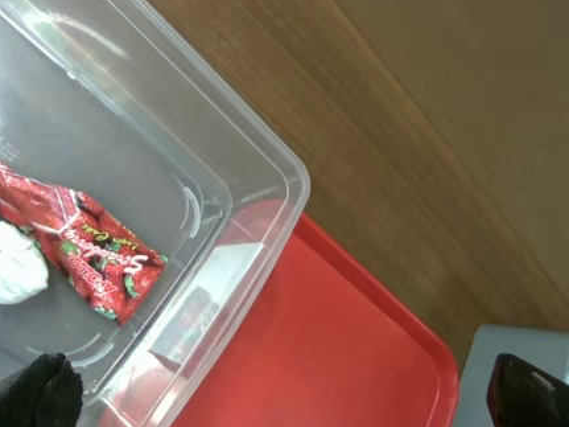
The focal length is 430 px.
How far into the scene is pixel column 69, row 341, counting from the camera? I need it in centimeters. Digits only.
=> 26.4
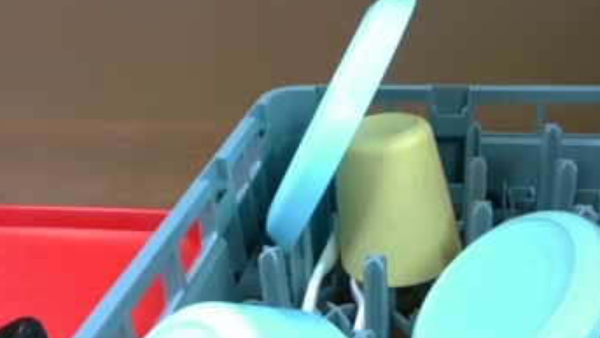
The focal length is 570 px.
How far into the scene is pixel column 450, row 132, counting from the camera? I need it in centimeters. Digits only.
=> 45.3
